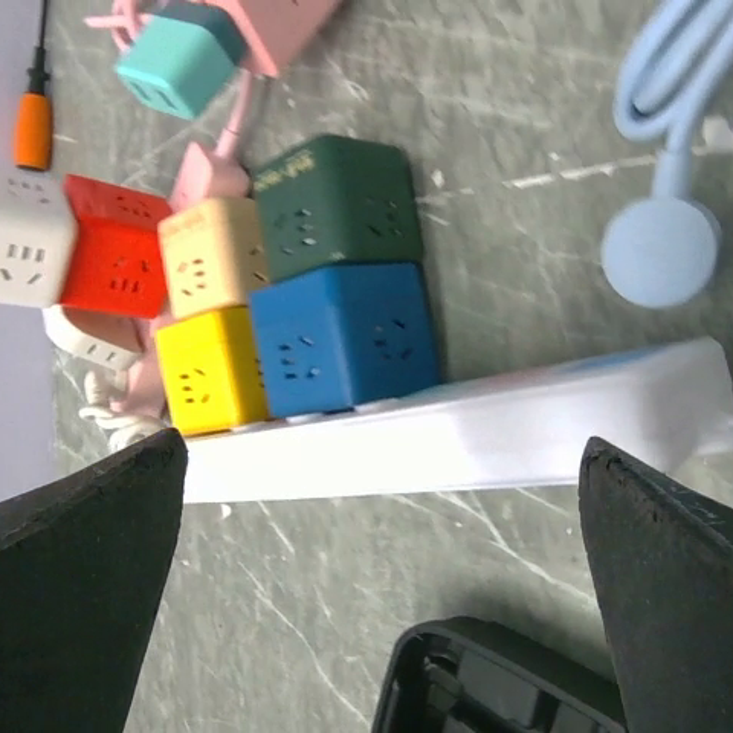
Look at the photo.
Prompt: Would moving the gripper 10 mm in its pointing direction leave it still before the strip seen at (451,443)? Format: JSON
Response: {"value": true}

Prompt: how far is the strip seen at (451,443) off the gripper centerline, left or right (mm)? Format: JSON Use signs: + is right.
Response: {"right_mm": 19}

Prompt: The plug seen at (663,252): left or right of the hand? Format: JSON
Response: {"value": "right"}

